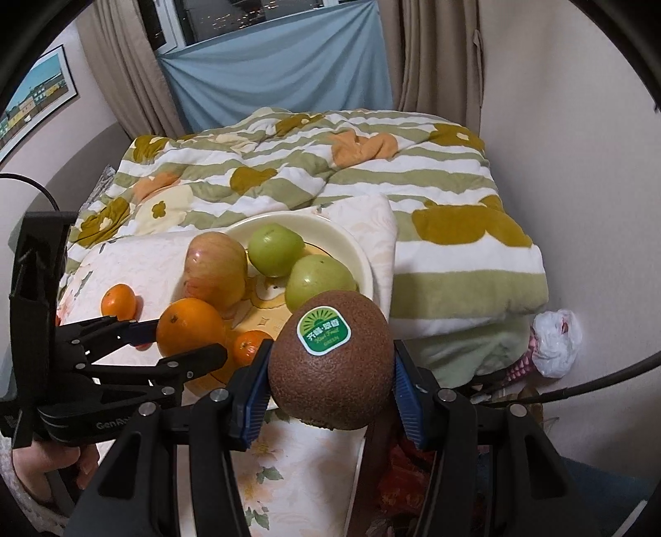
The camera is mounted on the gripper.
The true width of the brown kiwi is 4.8 centimetres.
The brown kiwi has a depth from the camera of 8.2 centimetres.
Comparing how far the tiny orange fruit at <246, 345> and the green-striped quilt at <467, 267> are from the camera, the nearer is the tiny orange fruit.
